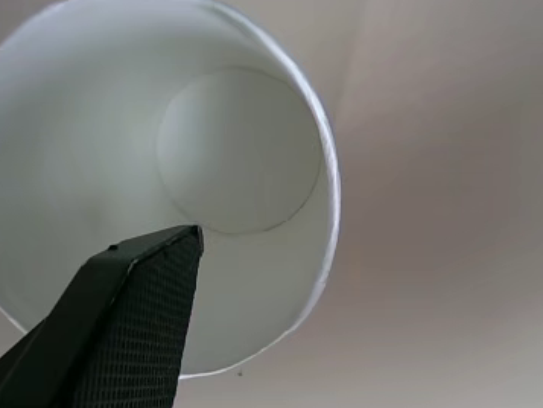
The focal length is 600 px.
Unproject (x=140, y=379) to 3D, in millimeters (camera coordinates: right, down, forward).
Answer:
(-16, 22, 78)

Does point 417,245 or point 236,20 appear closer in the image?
point 236,20

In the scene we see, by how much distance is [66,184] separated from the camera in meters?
0.141

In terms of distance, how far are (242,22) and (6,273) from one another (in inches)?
2.54

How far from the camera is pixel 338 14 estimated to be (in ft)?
0.596

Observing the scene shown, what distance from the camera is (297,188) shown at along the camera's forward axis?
179 mm

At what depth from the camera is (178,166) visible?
0.186 m

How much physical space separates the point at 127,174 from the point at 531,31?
12.4 centimetres

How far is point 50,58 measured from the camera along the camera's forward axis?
0.120 metres

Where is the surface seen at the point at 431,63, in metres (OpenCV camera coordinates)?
(0.049, -0.043, 0.178)

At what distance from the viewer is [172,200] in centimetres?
18.6

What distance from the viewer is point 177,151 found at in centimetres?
18.5

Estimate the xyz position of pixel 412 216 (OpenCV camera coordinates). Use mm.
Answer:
(44, 4, 182)

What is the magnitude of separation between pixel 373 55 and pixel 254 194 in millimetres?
56

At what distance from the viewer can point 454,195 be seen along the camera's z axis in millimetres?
180

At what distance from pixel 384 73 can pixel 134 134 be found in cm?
7.6

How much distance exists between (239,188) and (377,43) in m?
0.061

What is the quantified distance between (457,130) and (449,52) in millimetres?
24

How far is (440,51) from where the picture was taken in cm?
17.7
